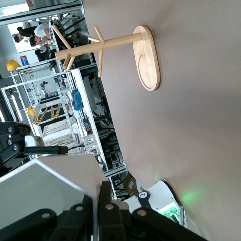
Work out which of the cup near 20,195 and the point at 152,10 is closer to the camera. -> The cup near 20,195, I think.
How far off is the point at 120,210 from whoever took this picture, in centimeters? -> Somewhere near 11.8 cm.
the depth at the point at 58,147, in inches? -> 8.3 in, roughly.
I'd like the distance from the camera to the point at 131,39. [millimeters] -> 624 mm.
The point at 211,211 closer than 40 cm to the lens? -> No.
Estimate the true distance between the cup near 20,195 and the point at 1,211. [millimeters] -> Best guess: 16 mm.
